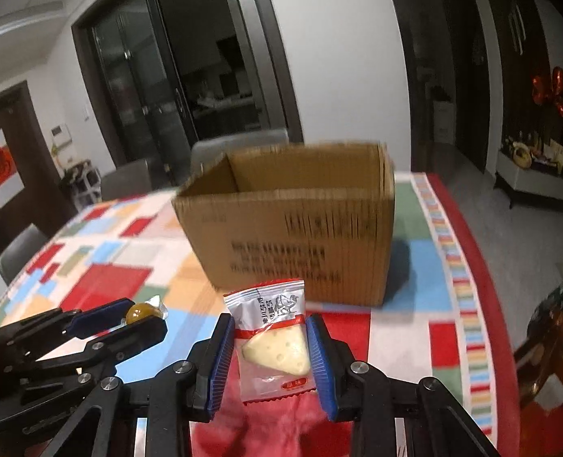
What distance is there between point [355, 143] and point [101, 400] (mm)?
Looks like 337 mm.
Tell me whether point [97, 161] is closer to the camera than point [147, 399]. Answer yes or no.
No
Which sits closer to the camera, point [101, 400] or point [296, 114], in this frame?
Point [101, 400].
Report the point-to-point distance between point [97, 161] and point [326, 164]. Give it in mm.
That's roughly 2276 mm.
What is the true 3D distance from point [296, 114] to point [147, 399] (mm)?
They're about 1382 mm apart.
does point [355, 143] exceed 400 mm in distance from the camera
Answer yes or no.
No
